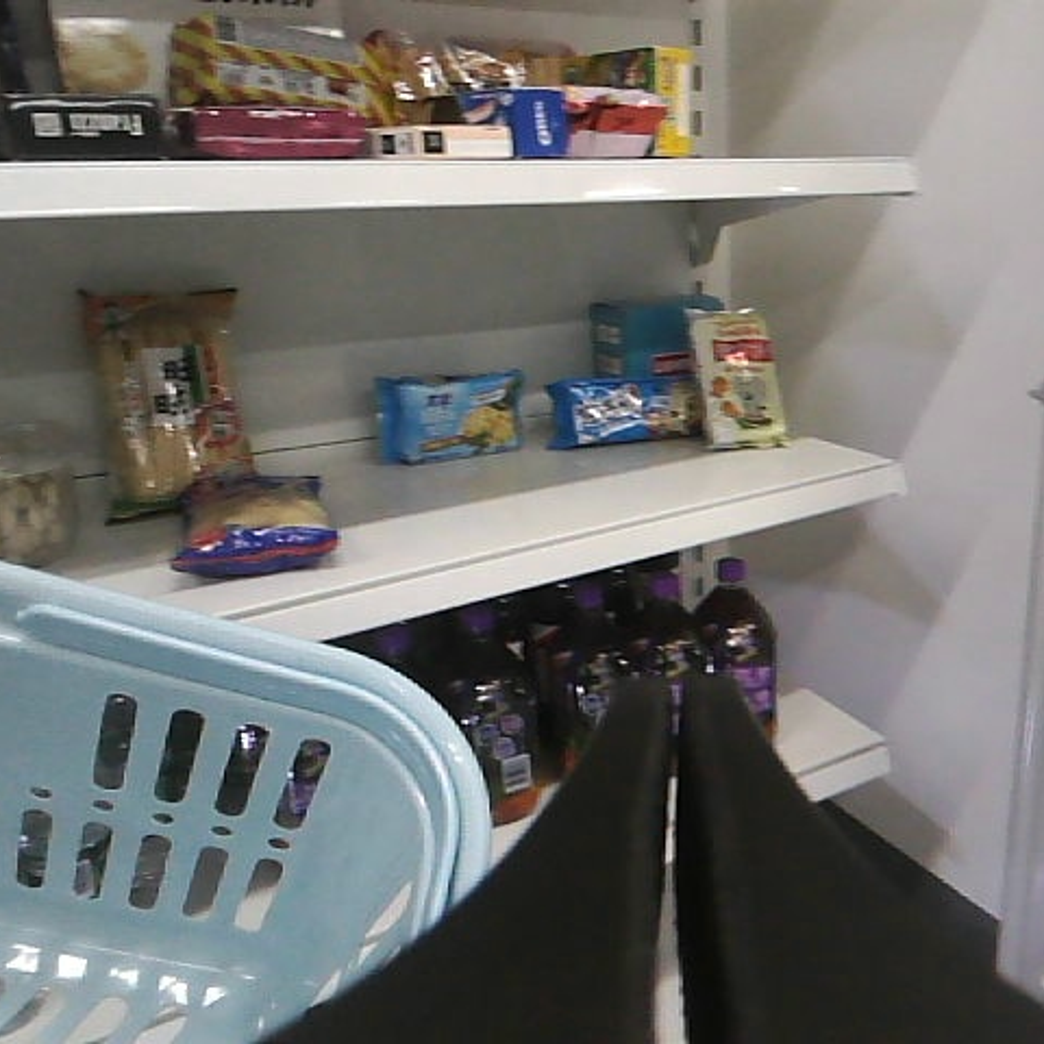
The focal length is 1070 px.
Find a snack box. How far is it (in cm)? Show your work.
Location: (440, 140)
Edge pixels: (370, 141), (510, 141)
Span in pixels = 510 - 370 = 140 px
True span ≈ 10.5 cm
Depth = focal length × true span / span in pixels = 1070 × 10.5 / 140 = 80.2 cm
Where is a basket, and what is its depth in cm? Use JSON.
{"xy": [231, 810], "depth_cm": 31.7}
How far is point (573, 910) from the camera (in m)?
0.073
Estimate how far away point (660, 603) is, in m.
1.107
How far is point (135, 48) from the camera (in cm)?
89.0
